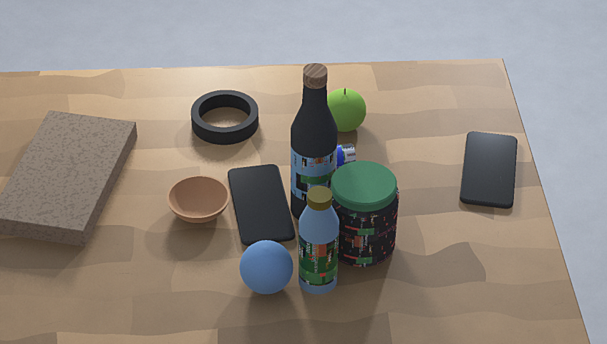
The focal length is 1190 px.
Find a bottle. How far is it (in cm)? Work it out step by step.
Pixel: (318, 242)
Edge pixels: (298, 240), (338, 240)
Size in pixels = 338 - 298 = 40 px
True size ≈ 4.8 cm
Depth = focal length × true size / size in pixels = 1190 × 4.8 / 40 = 142.8 cm
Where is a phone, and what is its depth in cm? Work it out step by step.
Pixel: (260, 204)
Edge pixels: (235, 210), (286, 199)
Size in pixels = √((286 - 235)² + (210 - 199)²) = 52 px
True size ≈ 7.1 cm
Depth = focal length × true size / size in pixels = 1190 × 7.1 / 52 = 162.5 cm
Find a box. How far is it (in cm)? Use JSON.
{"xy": [66, 178], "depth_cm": 160.4}
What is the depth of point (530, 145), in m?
2.789
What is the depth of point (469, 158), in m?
1.673
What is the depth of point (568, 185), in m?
2.686
